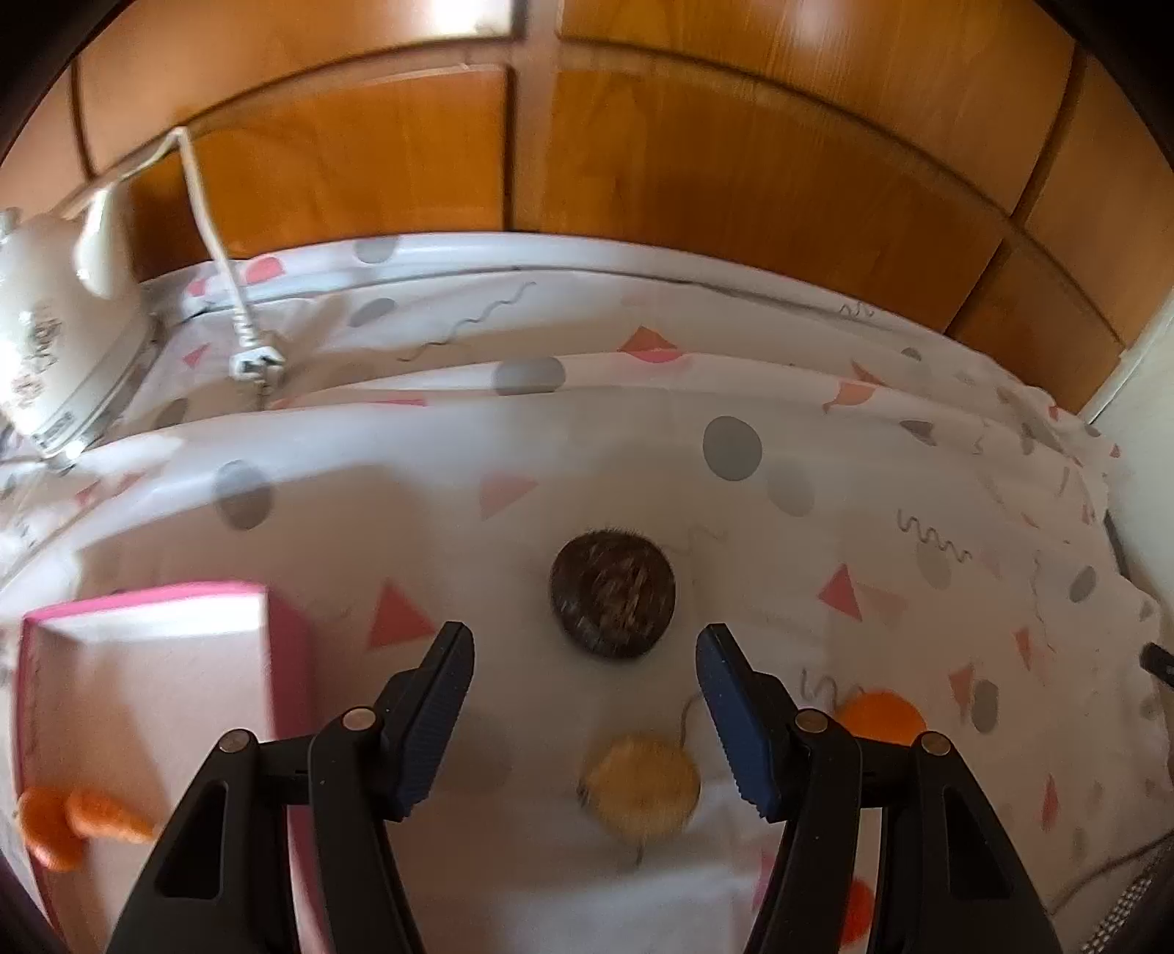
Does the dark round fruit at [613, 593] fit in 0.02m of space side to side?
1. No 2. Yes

1

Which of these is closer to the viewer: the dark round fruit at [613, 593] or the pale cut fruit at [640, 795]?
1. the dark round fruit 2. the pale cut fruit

2

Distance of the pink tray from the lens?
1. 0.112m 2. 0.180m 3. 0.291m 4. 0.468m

1

